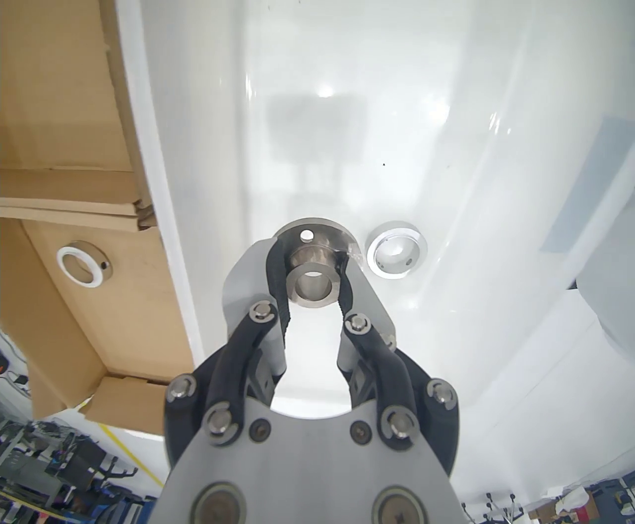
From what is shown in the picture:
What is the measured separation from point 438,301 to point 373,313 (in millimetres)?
177

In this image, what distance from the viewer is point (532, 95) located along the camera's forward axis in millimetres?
141

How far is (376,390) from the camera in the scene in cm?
6.9

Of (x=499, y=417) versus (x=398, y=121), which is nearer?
(x=398, y=121)

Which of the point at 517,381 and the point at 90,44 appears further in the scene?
the point at 517,381

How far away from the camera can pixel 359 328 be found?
0.288 feet

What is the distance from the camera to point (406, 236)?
0.616 ft

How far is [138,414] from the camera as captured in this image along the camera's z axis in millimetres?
315

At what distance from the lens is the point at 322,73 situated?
0.14 meters

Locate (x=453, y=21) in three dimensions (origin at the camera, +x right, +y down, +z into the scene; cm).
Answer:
(8.5, -14.4, 12.6)

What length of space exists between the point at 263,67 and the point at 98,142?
143 millimetres

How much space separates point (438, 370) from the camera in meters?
0.30

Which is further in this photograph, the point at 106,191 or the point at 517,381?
the point at 517,381

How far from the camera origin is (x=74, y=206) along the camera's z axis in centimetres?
13.2

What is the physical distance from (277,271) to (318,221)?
3.4 cm

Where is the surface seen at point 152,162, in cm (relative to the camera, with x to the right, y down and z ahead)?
(-6.1, -4.0, 8.9)

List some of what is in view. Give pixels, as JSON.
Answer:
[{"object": "silver ring", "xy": [397, 249]}]

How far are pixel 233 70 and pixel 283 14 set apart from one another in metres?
0.04
